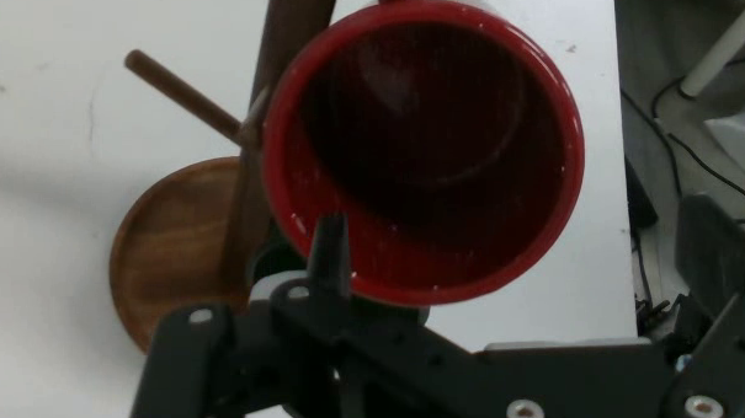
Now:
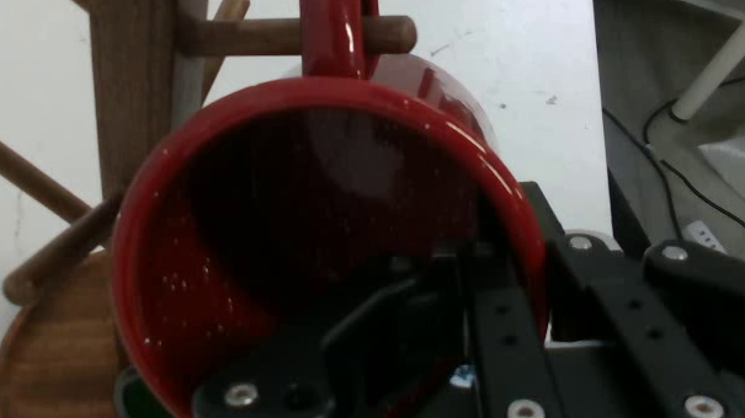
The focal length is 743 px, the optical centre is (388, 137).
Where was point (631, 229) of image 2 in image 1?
[636, 196]
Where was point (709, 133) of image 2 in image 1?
[716, 110]
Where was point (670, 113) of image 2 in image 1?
[678, 90]
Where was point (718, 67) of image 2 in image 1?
[727, 44]
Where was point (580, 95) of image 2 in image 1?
[598, 45]
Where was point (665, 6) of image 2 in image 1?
out of view
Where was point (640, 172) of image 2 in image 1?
[648, 144]
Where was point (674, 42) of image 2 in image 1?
[684, 21]
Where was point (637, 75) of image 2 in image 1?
[647, 52]
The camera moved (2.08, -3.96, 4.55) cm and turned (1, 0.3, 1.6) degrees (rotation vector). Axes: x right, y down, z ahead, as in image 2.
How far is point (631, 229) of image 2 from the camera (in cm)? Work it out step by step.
In image 1: (636, 196)
Lens distortion: small
Without the rotation = (636, 196) rotated by (-1, -0.3, -1.6) degrees = (634, 202)
Shift in y = 202 - 229 = -27 px
Pixels from centre = 202 - 137 = 65 px
Depth = (focal length * move down - pixels from centre * move ahead) / shift = (743 * (-3.96) - 65 * 4.55) / (-27) = (-2942.28 - 295.75) / (-27) = -3238.03 / (-27) = 119.9 cm
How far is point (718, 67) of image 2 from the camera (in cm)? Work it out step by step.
In image 1: (727, 44)
Lens distortion: small
Without the rotation = (727, 44) rotated by (-1, -0.3, -1.6) degrees = (719, 48)
Shift in y = 48 - 67 = -19 px
Pixels from centre = 48 - 137 = -89 px
Depth = (focal length * move down - pixels from centre * move ahead) / shift = (743 * (-3.96) - (-89) * 4.55) / (-19) = (-2942.28 - (-404.95)) / (-19) = -2537.33 / (-19) = 133.5 cm
